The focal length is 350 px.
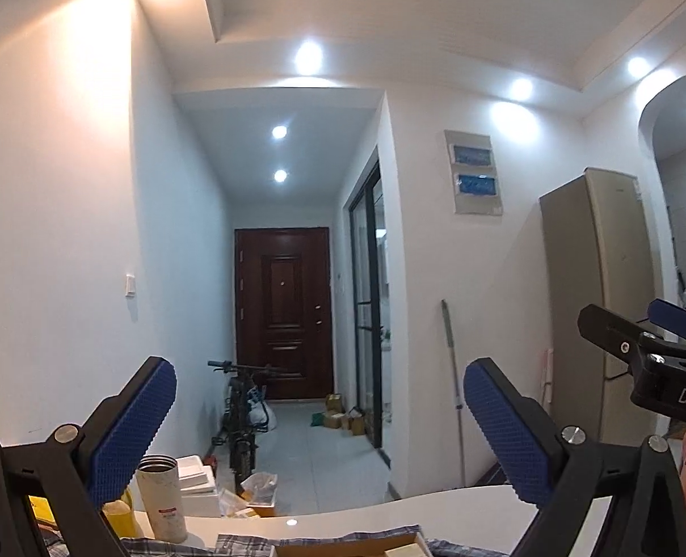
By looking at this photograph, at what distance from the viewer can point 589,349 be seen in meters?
1.489

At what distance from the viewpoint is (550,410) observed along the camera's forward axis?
174.6 centimetres

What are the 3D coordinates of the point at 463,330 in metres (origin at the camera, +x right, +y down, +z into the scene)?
(0.629, 0.273, 1.730)

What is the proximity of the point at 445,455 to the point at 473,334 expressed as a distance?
666mm

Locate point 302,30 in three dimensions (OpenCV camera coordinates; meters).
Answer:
(-0.186, -1.255, 1.436)

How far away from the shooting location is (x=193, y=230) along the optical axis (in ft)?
7.692

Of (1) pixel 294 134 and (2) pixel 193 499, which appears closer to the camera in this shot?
(2) pixel 193 499

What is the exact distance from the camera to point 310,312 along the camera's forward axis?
4343 mm

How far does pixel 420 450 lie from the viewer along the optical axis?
5.328 feet

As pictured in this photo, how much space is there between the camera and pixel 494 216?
1835mm

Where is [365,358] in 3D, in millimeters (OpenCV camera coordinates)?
(205, 707, 3040)

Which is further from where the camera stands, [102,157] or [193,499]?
[193,499]

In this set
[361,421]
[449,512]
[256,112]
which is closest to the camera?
[449,512]

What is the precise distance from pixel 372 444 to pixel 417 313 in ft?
5.246

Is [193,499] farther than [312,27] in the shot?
No

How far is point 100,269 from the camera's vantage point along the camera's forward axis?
102.6 cm

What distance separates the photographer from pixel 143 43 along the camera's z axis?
3.696 feet

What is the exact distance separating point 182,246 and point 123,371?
1.109 meters

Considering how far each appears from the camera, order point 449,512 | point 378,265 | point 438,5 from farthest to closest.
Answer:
point 378,265 → point 438,5 → point 449,512

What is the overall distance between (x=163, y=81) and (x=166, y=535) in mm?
1952

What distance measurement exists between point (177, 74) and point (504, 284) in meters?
2.199

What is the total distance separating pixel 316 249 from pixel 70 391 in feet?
12.307

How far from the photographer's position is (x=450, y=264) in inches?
69.35
